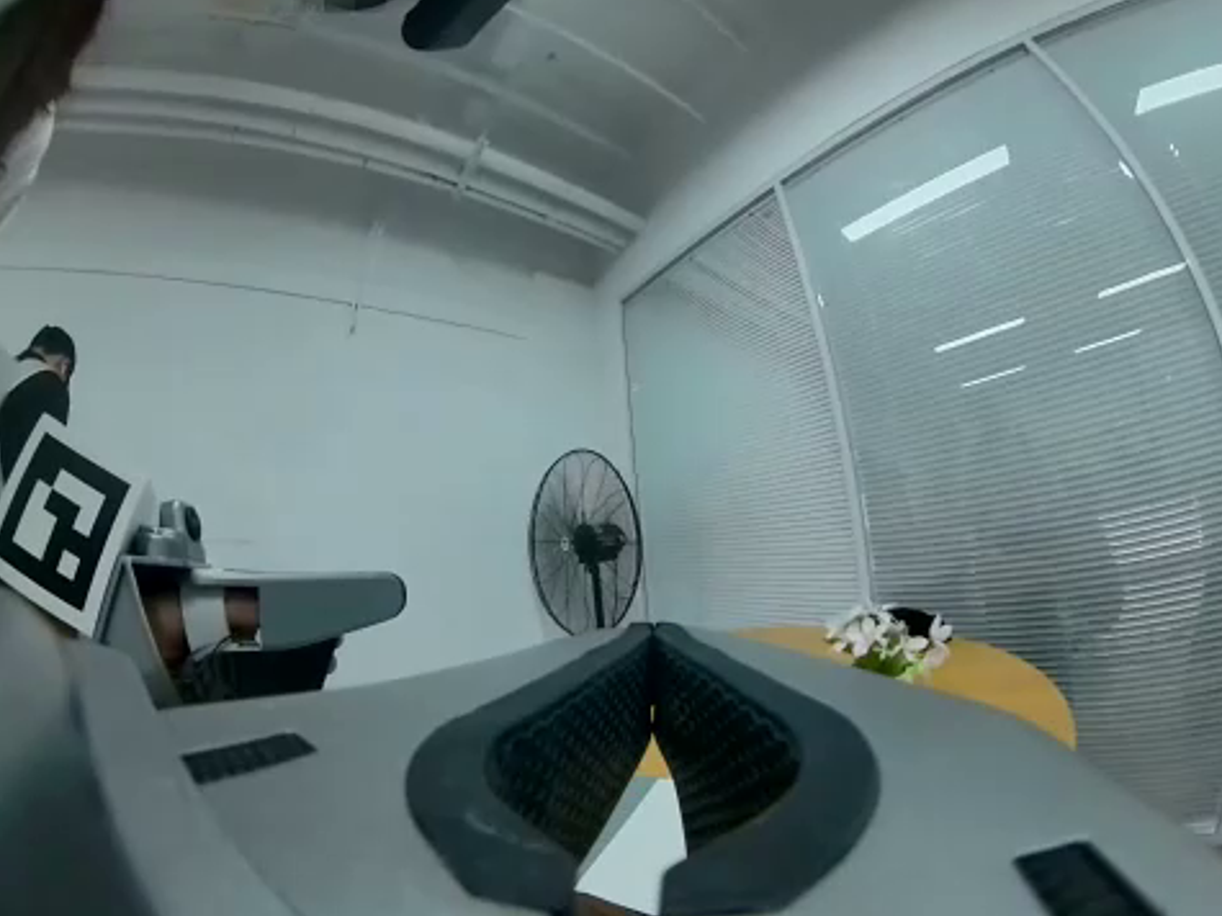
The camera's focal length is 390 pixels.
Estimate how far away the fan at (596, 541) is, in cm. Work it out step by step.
Actual span ~ 47.2 cm
Edge pixels: (528, 541), (639, 541)
Span in the image = 639 - 528 = 111 px
Depth = focal length * actual span / span in the image = 390 * 47.2 / 111 = 165.8 cm
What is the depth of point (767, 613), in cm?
131.0
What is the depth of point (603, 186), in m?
2.543
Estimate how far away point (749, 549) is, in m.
1.409
